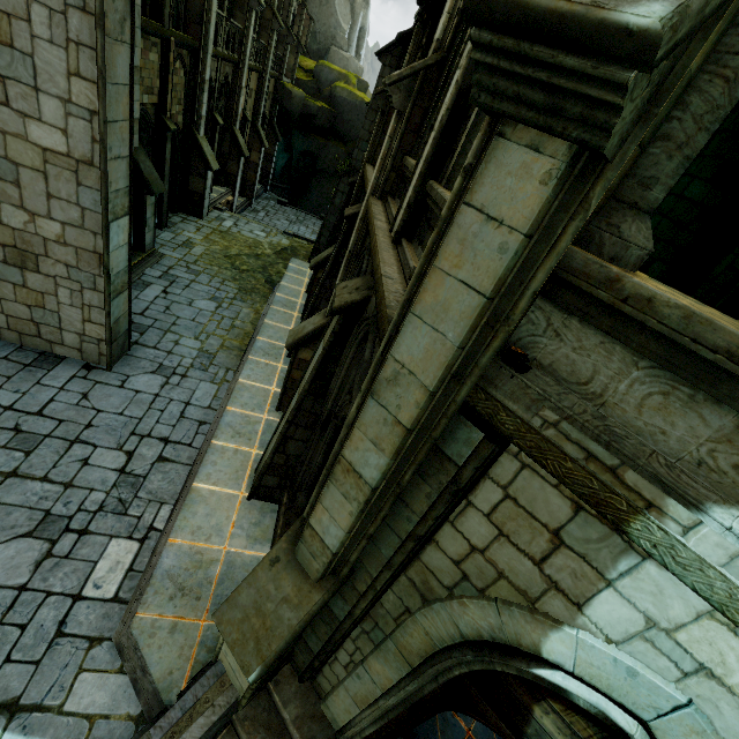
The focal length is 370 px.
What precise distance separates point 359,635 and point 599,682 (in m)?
2.46

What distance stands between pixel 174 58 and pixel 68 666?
58.8ft

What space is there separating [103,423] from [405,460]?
7.75 m

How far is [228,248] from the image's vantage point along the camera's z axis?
55.0 feet

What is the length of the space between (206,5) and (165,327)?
12.8 m

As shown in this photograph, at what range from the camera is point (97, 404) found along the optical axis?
8070 mm

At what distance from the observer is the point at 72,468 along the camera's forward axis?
684 cm

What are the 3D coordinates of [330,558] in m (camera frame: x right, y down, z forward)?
(-0.36, 1.75, 3.43)

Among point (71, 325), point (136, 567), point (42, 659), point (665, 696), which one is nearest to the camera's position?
point (665, 696)

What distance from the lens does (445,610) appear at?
3.07 meters

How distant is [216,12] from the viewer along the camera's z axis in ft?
50.6

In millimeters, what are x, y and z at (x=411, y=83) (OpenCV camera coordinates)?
(649, -4402, 5691)

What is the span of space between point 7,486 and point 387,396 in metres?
7.45

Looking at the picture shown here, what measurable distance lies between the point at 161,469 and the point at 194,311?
6.25 m

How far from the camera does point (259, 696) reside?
489cm

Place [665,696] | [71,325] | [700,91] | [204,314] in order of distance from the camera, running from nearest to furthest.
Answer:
[700,91] → [665,696] → [71,325] → [204,314]

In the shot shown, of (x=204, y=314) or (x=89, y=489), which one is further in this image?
(x=204, y=314)

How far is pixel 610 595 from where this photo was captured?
2.21 metres

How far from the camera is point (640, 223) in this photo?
2.04m

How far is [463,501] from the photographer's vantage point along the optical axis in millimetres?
2754

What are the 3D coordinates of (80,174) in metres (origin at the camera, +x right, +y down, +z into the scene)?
(-5.17, -3.48, 6.61)

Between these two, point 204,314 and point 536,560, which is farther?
point 204,314

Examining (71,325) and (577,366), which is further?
(71,325)
